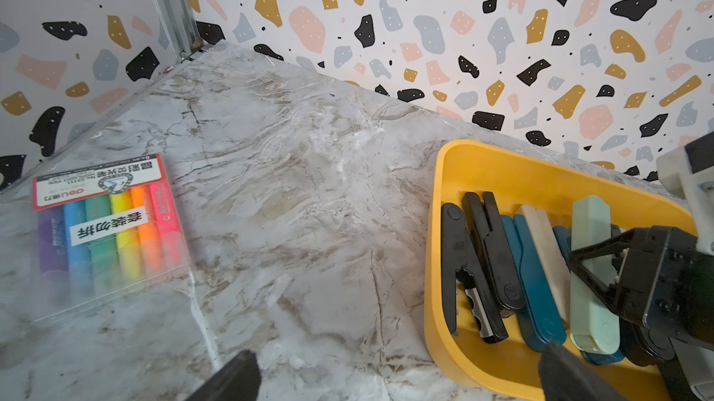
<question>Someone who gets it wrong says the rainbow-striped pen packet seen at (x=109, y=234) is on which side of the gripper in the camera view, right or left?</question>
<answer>right</answer>
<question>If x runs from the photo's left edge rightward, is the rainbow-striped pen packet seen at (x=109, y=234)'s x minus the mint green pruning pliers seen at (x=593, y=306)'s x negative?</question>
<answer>yes</answer>
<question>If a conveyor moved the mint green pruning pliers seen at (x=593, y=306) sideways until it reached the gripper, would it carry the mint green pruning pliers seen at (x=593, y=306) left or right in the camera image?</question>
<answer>left</answer>
